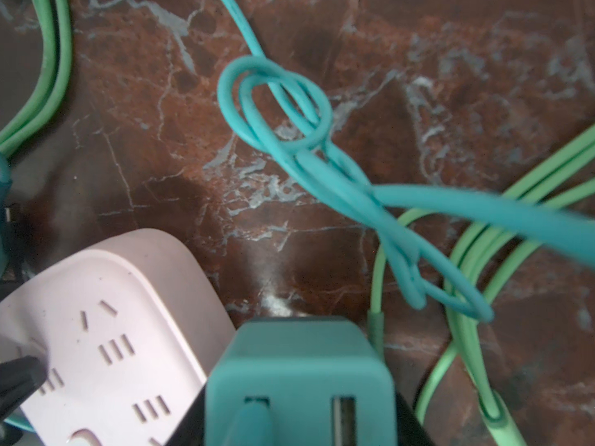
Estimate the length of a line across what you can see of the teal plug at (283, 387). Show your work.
Real size ≈ 4.0 cm
Edges: (206, 387), (394, 387)
Size in pixels = 394 - 206 = 188 px
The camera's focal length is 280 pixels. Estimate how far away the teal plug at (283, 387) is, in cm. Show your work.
Distance from the camera = focal length * real size / size in pixels = 280 * 4.0 / 188 = 6.0 cm
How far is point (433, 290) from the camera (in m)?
0.096
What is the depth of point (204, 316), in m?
0.108
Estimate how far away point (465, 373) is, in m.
0.106
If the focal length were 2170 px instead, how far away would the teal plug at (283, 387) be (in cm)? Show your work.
Distance from the camera = focal length * real size / size in pixels = 2170 * 4.0 / 188 = 46.2 cm
